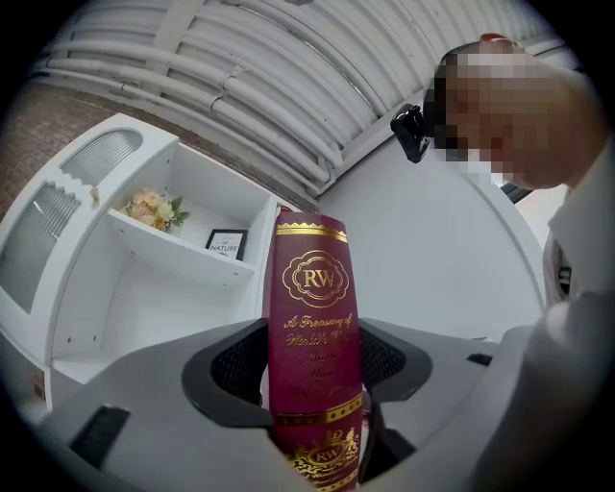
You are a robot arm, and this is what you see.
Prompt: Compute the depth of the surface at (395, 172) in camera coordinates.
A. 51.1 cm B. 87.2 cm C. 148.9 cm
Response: B

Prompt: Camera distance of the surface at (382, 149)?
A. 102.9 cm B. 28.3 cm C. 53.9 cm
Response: A

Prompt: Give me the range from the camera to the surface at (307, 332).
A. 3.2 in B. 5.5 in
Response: A

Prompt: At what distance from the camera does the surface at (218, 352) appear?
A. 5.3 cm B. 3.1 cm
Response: A

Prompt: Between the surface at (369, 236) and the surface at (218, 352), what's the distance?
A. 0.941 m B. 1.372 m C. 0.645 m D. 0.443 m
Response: A

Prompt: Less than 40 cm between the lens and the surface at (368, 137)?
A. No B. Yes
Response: A

